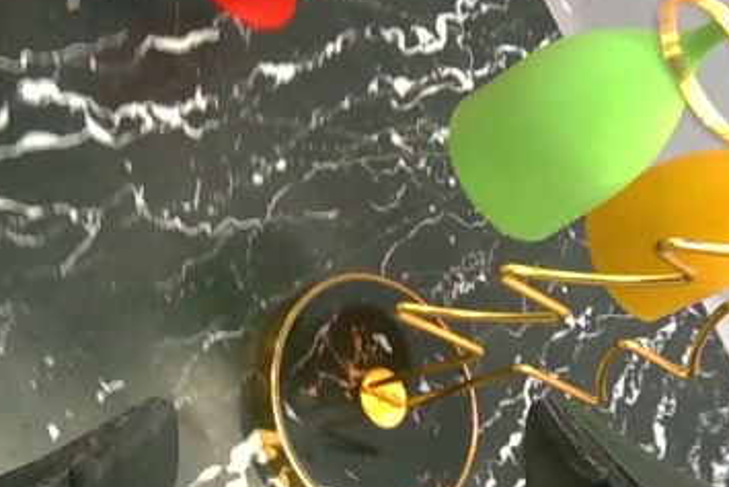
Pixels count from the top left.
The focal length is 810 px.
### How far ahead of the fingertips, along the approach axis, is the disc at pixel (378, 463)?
15.4 centimetres more.

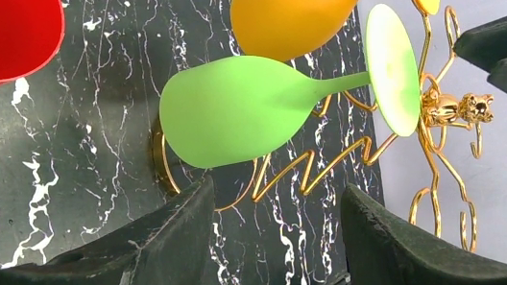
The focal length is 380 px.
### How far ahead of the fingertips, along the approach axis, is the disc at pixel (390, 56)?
9.3 centimetres more.

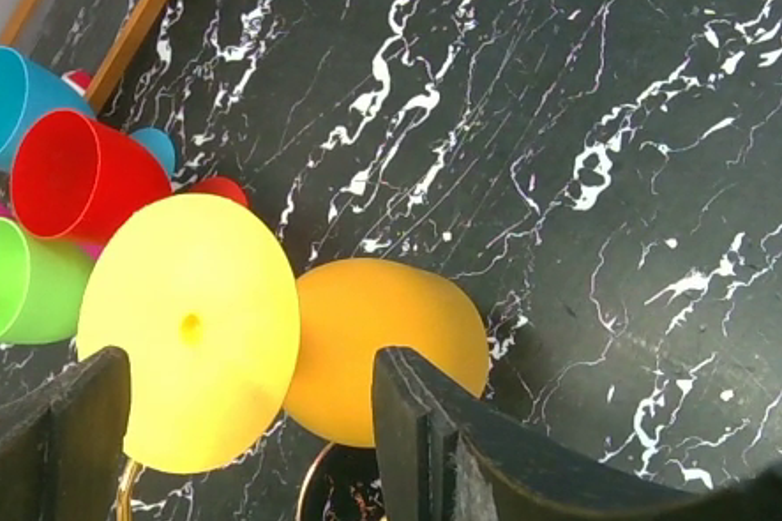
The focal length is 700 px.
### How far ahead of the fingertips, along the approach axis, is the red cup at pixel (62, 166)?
28.7 centimetres more.

